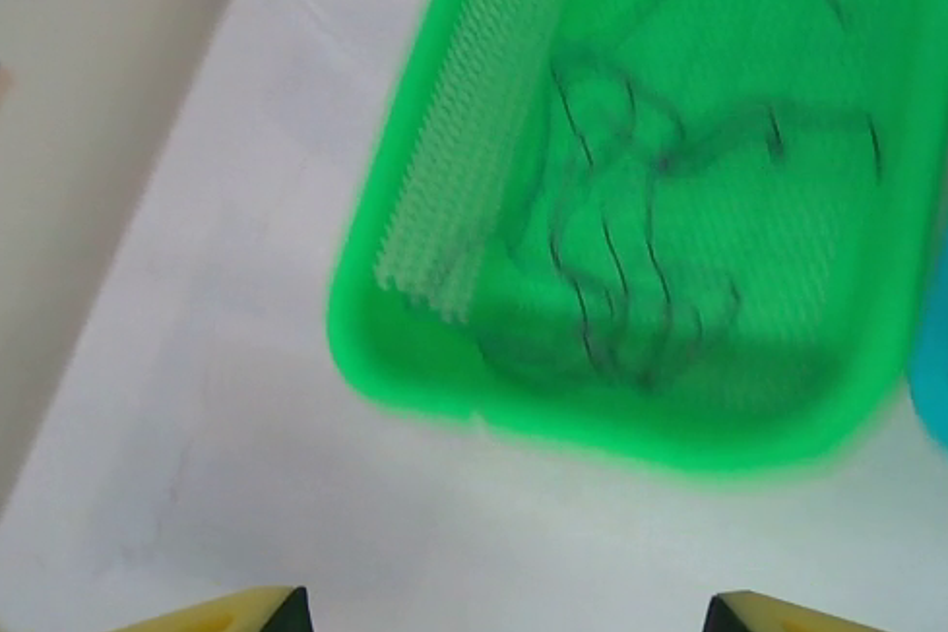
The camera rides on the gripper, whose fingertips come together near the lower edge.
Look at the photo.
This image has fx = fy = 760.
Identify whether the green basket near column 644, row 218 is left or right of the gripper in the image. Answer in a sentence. I'm going with right.
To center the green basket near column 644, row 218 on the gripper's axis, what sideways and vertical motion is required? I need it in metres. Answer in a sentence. Move 0.077 m right and 0.050 m down.
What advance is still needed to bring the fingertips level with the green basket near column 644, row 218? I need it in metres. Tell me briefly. Around 0.339 m forward.
